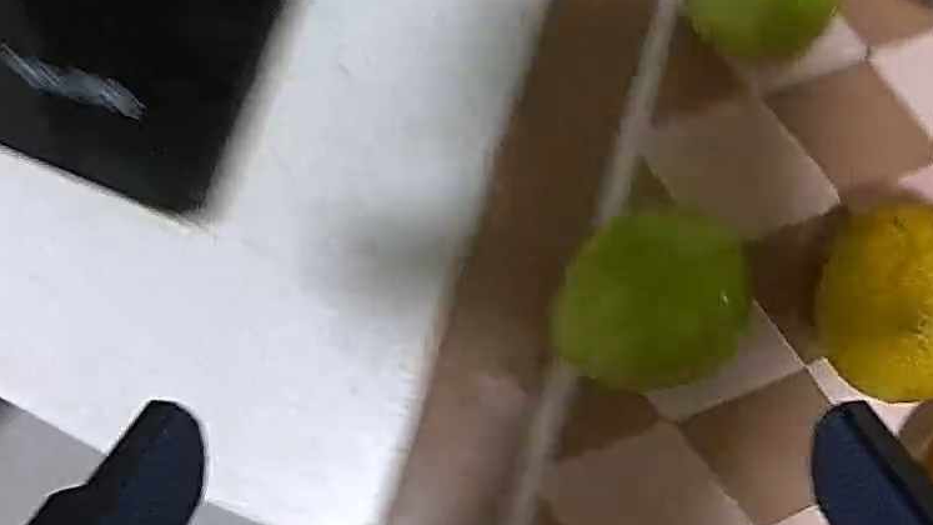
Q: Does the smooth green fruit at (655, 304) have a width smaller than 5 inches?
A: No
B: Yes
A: B
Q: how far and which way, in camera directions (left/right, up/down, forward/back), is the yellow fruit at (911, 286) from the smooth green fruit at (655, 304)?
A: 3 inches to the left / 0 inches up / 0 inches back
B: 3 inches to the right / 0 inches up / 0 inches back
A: B
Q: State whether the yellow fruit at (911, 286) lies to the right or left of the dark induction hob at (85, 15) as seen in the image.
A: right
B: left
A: A
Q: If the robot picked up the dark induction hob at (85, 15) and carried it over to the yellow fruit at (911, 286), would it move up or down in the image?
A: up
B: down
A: B
